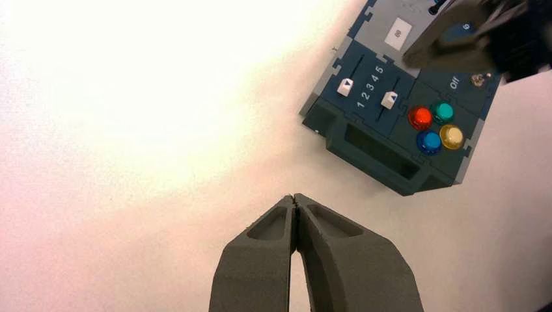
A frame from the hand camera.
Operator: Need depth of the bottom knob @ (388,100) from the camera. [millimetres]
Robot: 340
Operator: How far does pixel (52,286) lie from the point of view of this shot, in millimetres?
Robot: 335
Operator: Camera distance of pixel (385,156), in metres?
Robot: 0.360
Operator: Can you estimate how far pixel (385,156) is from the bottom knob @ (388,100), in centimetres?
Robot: 7.1
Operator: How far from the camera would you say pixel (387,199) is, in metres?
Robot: 0.421
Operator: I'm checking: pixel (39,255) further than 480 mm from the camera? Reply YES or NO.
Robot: NO
